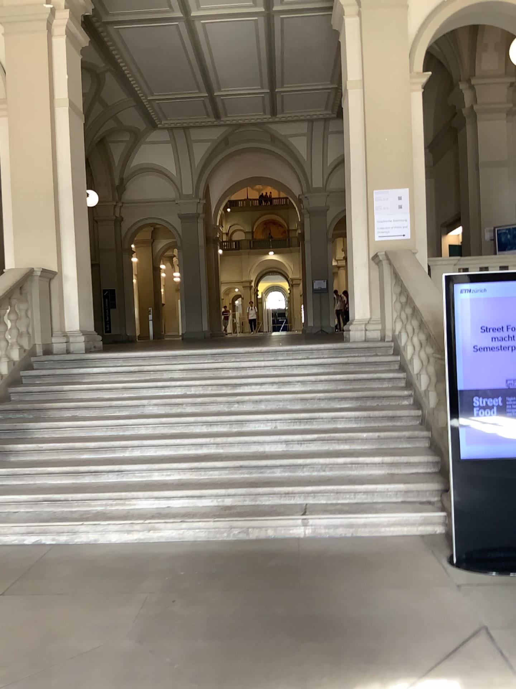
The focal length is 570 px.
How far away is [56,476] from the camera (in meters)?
4.65

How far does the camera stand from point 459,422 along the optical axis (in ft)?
12.1

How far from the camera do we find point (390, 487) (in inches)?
175

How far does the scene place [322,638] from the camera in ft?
9.22

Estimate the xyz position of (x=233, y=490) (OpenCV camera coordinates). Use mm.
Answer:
(-179, 1186, 4465)

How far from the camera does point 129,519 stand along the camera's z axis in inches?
172

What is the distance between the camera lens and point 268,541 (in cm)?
407

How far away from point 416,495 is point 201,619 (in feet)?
6.74

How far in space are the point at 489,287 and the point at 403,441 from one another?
1874 mm

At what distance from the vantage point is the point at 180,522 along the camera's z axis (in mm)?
4359

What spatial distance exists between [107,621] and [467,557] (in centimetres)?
214

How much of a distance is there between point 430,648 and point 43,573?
7.95 feet

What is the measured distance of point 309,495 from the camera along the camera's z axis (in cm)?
438

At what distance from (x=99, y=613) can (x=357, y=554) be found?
65.7 inches

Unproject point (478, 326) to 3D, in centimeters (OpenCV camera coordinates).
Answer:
(139, -7, 360)

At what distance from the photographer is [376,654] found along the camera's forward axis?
266cm

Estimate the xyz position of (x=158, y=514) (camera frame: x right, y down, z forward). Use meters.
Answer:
(-0.75, 1.35, 4.39)
